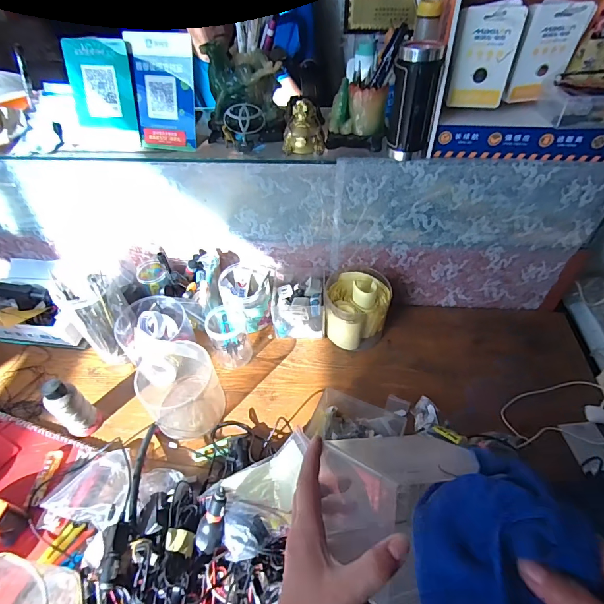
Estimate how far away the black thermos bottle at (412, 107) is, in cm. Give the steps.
Endpoints: (423, 40), (399, 159)
Real size: about 18.7 cm
Apparent size = sqrt((423 - 399)^2 + (159 - 40)^2) = 121 px
Focal length: about 370 px
Distance = focal length * real size / apparent size = 370 * 18.7 / 121 = 57.2 cm
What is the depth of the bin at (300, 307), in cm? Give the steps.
Endpoints: (310, 276), (310, 339)
Real size: about 13.2 cm
Apparent size = 339 - 276 = 63 px
Distance = focal length * real size / apparent size = 370 * 13.2 / 63 = 77.5 cm
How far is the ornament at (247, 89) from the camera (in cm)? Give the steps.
Endpoints: (248, 53), (248, 150)
Real size: about 16.3 cm
Apparent size = 150 - 53 = 97 px
Distance = focal length * real size / apparent size = 370 * 16.3 / 97 = 62.2 cm
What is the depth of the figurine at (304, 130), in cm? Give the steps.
Endpoints: (303, 97), (303, 157)
Real size: about 10.1 cm
Apparent size = 157 - 97 = 60 px
Distance = focal length * real size / apparent size = 370 * 10.1 / 60 = 62.3 cm
